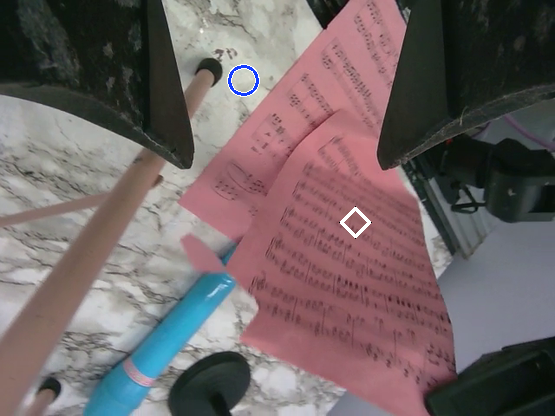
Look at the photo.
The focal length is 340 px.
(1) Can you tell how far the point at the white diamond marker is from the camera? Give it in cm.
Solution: ~31.3 cm
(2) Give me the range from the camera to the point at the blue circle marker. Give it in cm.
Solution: ~30.2 cm
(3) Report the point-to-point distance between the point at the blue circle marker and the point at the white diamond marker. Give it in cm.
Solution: ~16.3 cm
